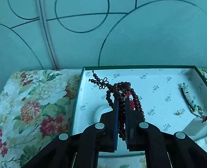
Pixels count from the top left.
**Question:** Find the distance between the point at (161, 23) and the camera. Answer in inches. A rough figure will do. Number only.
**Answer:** 11

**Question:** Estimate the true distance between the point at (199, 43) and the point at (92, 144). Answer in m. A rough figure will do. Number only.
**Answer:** 0.45

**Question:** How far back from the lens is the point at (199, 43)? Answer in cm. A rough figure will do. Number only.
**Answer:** 29

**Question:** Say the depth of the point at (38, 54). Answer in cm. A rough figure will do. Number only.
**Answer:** 37

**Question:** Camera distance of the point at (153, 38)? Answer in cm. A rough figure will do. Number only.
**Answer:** 31

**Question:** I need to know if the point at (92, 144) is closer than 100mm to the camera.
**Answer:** Yes.

